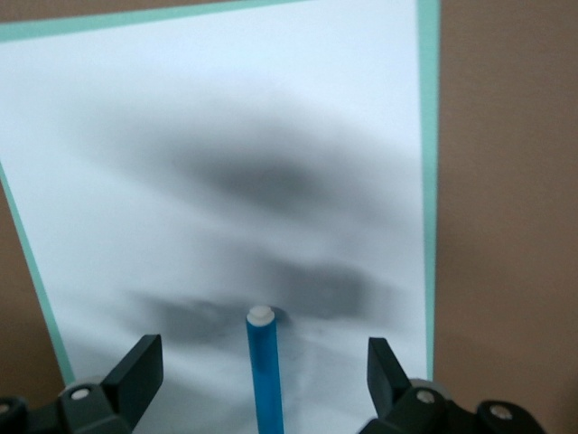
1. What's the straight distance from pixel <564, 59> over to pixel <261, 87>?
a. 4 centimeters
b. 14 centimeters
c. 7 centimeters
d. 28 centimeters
b
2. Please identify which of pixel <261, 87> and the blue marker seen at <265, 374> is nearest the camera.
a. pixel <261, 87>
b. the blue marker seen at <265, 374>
a
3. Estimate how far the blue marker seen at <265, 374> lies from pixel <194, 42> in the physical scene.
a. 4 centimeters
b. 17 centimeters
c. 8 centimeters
b
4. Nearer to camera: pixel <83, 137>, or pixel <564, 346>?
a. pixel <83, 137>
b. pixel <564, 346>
a
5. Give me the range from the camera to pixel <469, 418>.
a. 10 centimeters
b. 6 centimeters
a
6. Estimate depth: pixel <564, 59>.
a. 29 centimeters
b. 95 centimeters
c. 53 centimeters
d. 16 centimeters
d
